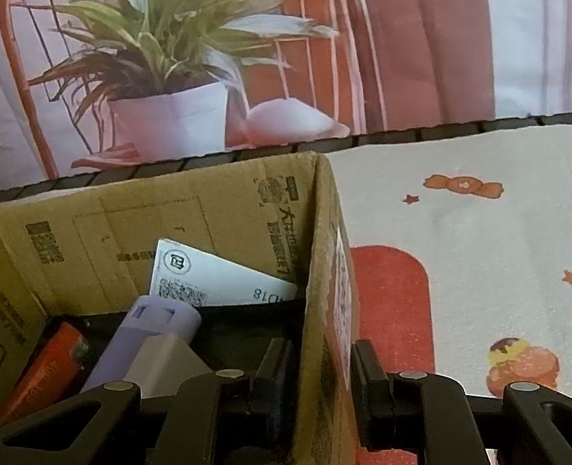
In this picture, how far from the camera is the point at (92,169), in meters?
Maybe 0.620 meters.
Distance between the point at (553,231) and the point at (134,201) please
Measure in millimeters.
Approximately 262 millimeters.
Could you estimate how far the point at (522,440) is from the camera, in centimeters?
The camera is 7.1 centimeters from the point at (522,440).
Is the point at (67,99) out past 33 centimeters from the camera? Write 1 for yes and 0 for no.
1
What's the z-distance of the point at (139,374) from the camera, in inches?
The point at (139,374) sits about 8.4 inches away.
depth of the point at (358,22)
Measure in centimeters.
44.6 centimeters or so.
